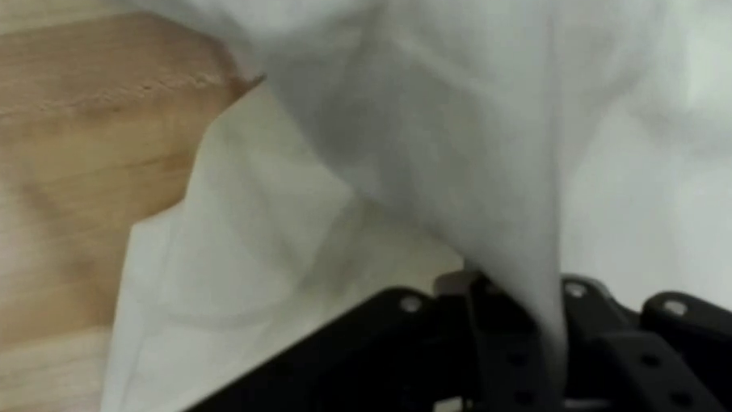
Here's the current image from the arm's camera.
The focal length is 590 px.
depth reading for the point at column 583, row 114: 205 mm
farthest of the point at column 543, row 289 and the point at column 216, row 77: The point at column 216, row 77
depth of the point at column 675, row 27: 199 mm
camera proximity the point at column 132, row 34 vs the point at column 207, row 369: The point at column 132, row 34
